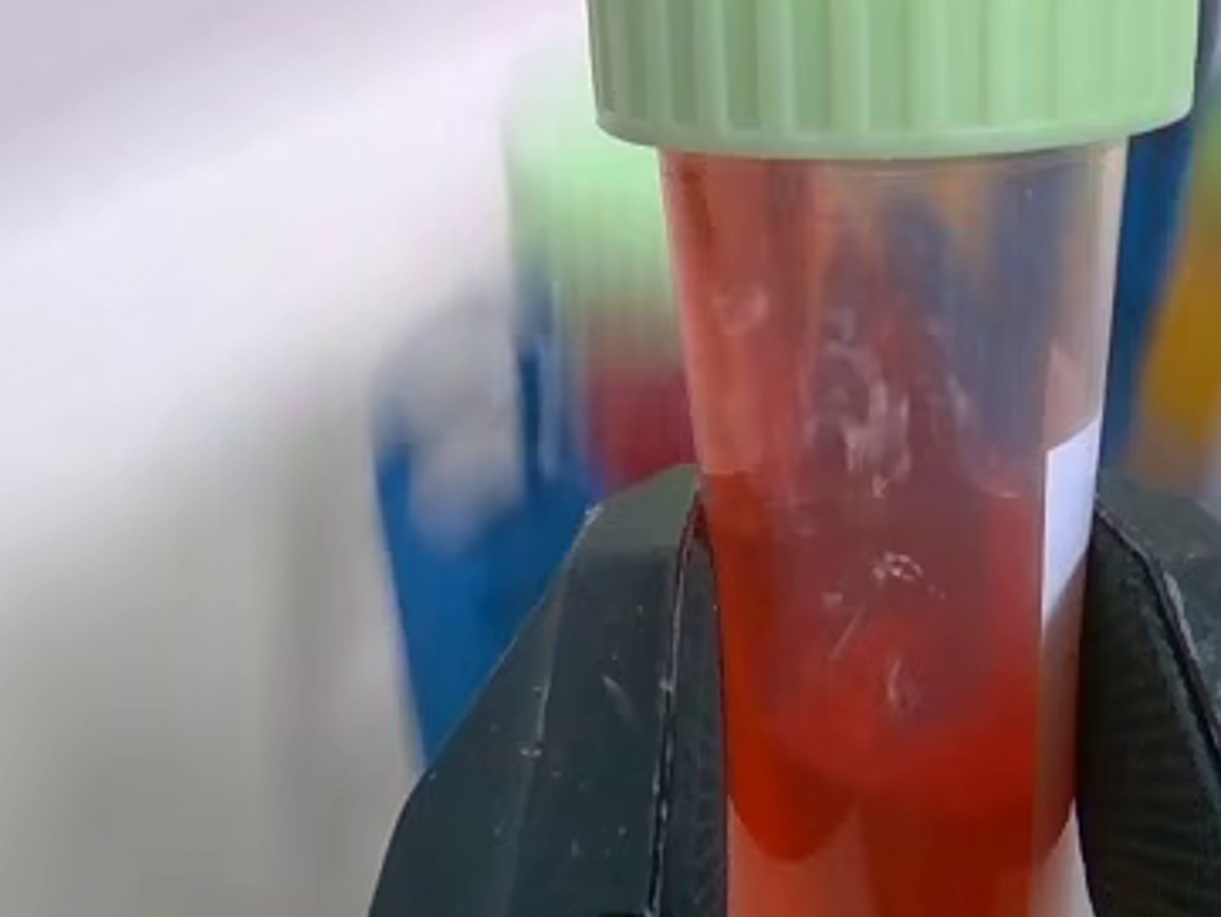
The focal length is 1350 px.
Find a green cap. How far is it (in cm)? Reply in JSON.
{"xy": [847, 18], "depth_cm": 6.7}
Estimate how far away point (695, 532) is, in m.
0.087
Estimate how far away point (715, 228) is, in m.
0.077
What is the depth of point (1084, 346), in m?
0.078
